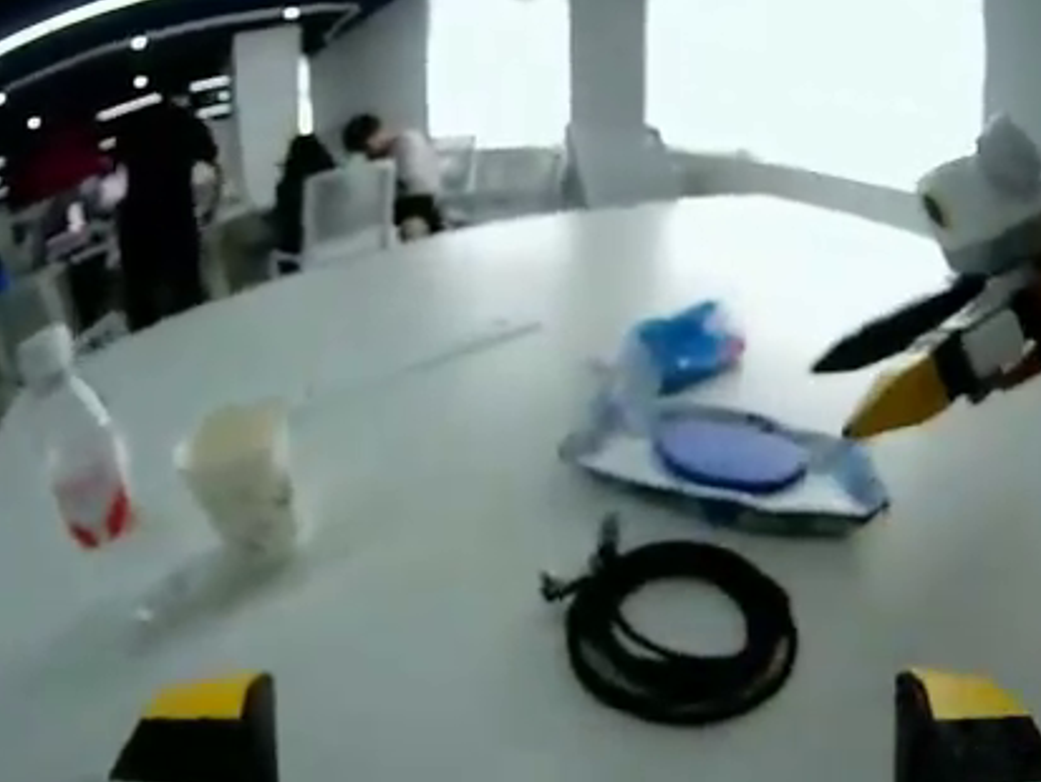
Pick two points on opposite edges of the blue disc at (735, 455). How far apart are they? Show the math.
True size ≈ 10.7 cm
Opposite edges: (653, 442), (807, 468)
Size in pixels = √((807 − 653)² + (468 − 442)²) = 156 px
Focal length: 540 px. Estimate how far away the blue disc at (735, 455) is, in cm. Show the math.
Depth = focal length × true size / size in pixels = 540 × 10.7 / 156 = 37.0 cm
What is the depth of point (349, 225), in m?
1.900
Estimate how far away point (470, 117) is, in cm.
336.3
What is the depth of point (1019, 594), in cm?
24.5
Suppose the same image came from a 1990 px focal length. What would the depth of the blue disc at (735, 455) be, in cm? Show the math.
Depth = focal length × true size / size in pixels = 1990 × 10.7 / 156 = 136.5 cm
